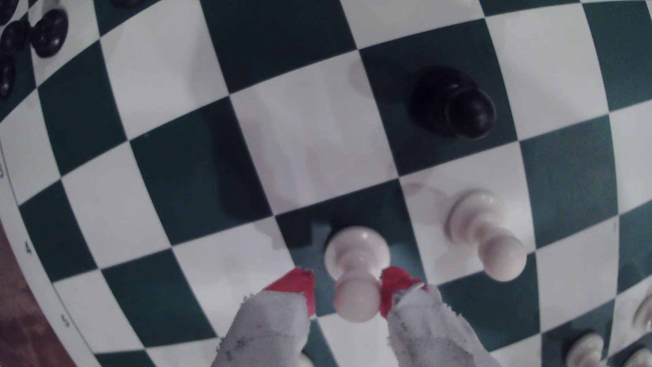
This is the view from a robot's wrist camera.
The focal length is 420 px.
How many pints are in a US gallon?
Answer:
There are 8 pints in a US gallon.
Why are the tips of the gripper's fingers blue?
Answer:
The fingertips are actually red, not blue.
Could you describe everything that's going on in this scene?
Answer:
A gripper with red-tipped, pale wrapped fingers is reaching over a green and white chessboard, with its tips on either side of a white pawn. Another white pawn and a black pawn stand nearby, with more white pieces at the lower right. A few dark pieces are gathered at the upper left.
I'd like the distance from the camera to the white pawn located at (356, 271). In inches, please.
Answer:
Roughly 3.9 inches.
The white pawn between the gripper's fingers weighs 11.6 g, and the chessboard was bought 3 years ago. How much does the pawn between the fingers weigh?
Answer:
It weighs 11.6 g.
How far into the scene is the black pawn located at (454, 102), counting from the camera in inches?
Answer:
Roughly 3.1 inches.
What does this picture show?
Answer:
It shows a two-fingered gripper around a white pawn on a green and white chessboard, with other black and white pieces nearby.
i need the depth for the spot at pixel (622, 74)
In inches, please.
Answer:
Roughly 3.9 inches.
